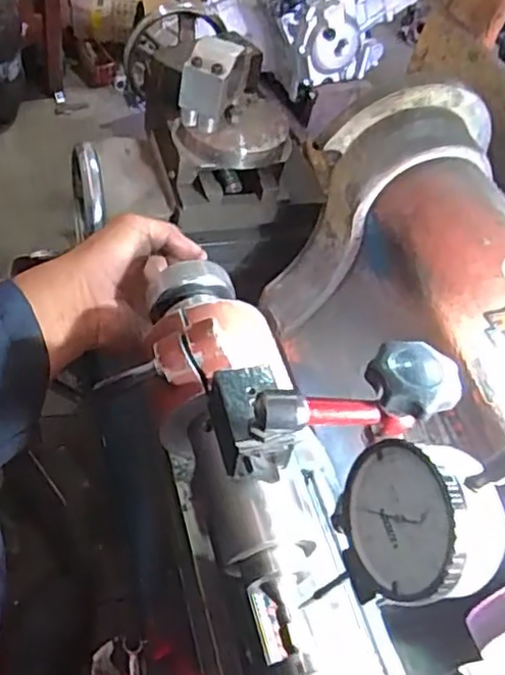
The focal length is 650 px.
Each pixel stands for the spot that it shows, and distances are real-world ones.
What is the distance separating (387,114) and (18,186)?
1.256m

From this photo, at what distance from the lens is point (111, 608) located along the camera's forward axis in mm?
850

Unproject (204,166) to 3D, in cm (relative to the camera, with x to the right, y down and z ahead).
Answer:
(-4.9, -16.6, 63.1)

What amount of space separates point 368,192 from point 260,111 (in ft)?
0.687

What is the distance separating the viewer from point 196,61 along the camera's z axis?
23.00 inches

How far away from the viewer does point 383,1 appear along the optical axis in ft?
5.683

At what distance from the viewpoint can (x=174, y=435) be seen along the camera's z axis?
38.0 cm

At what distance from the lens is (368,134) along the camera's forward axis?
1.681ft

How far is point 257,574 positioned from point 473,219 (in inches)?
10.79

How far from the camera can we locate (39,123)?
5.627 feet

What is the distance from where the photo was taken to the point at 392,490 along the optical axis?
0.252 metres

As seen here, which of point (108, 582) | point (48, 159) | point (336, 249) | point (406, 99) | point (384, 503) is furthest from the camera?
point (48, 159)

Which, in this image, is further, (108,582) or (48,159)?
(48,159)

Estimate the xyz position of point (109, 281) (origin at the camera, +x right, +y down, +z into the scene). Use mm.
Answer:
(-96, -38, 425)

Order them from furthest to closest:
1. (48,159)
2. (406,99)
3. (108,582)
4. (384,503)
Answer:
(48,159)
(108,582)
(406,99)
(384,503)

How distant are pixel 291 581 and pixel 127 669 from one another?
58.7 centimetres

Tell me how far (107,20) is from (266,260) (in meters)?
1.510

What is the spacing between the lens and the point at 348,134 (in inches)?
20.05

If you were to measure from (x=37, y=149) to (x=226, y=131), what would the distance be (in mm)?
1145

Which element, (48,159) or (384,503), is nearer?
(384,503)

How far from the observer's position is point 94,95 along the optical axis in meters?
1.873

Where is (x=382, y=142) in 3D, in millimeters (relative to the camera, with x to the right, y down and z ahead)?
(91, -143, 495)
